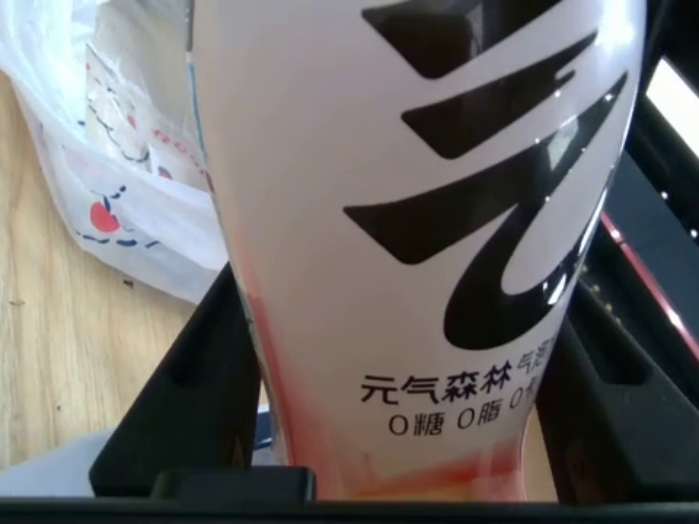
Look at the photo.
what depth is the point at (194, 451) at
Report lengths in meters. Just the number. 0.069
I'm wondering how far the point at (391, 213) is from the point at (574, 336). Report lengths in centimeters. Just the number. 5.1
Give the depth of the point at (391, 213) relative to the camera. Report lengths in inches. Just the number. 2.3
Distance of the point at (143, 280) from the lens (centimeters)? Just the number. 24.0
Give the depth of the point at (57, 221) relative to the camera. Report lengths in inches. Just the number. 8.6
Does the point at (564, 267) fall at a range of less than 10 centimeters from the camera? yes
